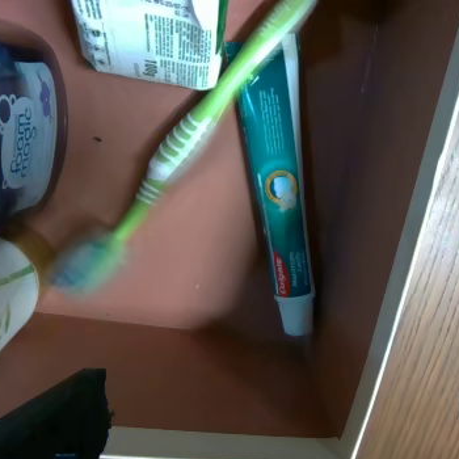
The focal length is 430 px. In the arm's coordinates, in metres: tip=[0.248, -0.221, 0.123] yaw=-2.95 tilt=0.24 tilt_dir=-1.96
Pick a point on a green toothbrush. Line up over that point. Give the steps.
Green toothbrush: pixel (88, 266)
Where the gripper would land: (241, 237)
Error right in the picture ≈ -0.074 m
Error up in the picture ≈ -0.010 m
Picture right, in the arm's axes = (cos(yaw), sin(yaw)) = (cos(-2.95), sin(-2.95)) = (-0.982, -0.190)
Picture up, in the arm's axes = (-sin(yaw), cos(yaw)) = (0.190, -0.982)
Move = error right × picture right + error up × picture up = -0.074 × (-0.982, -0.190) + (-0.010) × (0.190, -0.982) = (0.071, 0.024) m
Goal = tip + move = (0.248, -0.221) + (0.071, 0.024) = (0.319, -0.197) m
Distance to move = √(0.071² + 0.024²) = 0.075 m
Lined up to begin with (within 0.02 m)? 0.075 ≥ 0.02, so no
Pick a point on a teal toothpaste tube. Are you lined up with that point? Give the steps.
Teal toothpaste tube: pixel (269, 97)
Where the gripper would land: (241, 237)
Error right in the picture ≈ 0.014 m
Error up in the picture ≈ 0.070 m
Picture right, in the arm's axes = (cos(yaw), sin(yaw)) = (cos(-2.95), sin(-2.95)) = (-0.982, -0.190)
Picture up, in the arm's axes = (-sin(yaw), cos(yaw)) = (0.190, -0.982)
Move = error right × picture right + error up × picture up = 0.014 × (-0.982, -0.190) + 0.070 × (0.190, -0.982) = (0.000, -0.071) m
Goal = tip + move = (0.248, -0.221) + (0.000, -0.071) = (0.248, -0.292) m
Distance to move = √(0.000² + (-0.071)²) = 0.071 m
Lined up (within 0.02 m)? 0.071 ≥ 0.02, so no
